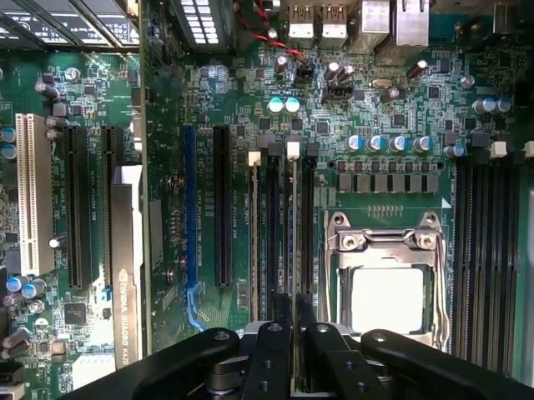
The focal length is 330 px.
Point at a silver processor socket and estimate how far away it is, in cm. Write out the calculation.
Position in the image: (385, 282)
Edges: (324, 281), (444, 280)
Size in the image = √((444 - 324)² + (281 - 280)²) = 120 px
Actual size ≈ 7.3 cm
Depth = focal length · actual size / size in the image = 330 · 7.3 / 120 = 20.1 cm
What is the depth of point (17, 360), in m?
0.19
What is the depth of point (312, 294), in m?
0.20
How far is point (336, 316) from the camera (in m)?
0.19
